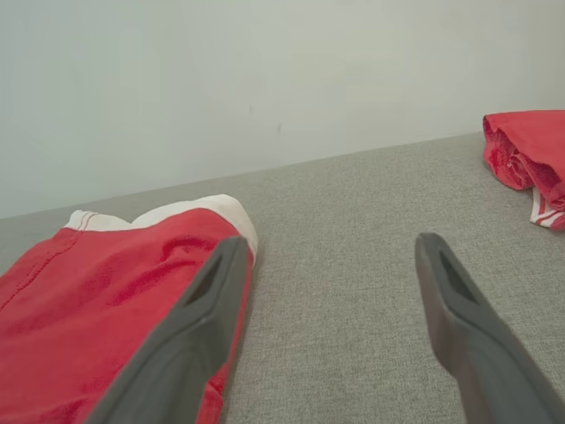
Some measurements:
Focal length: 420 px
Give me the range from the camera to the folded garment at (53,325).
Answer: 24.8 centimetres
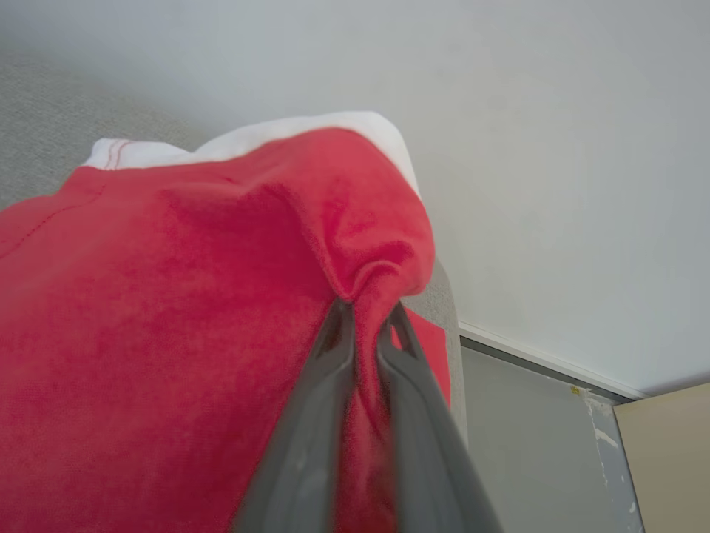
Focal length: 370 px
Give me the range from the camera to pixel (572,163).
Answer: 38.0 centimetres
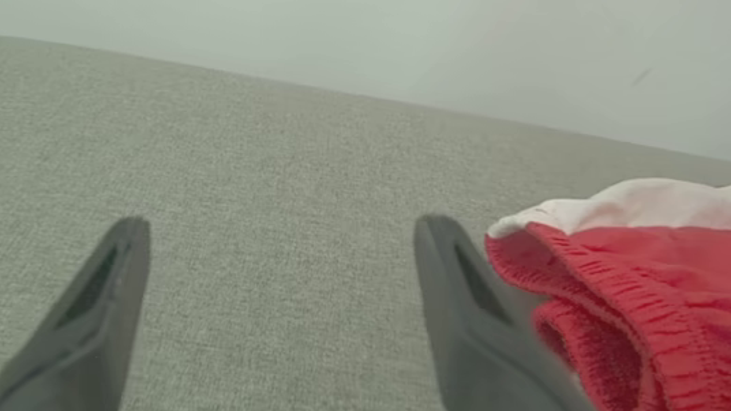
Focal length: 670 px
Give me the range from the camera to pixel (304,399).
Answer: 21.2 centimetres
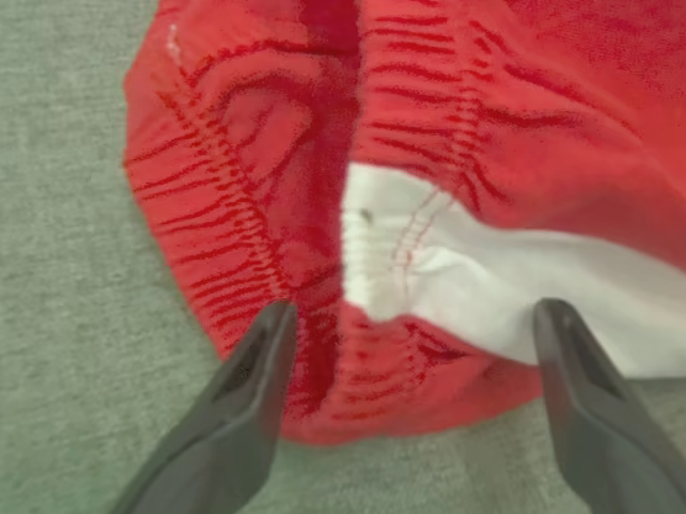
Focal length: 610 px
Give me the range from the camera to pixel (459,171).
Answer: 9.4 centimetres
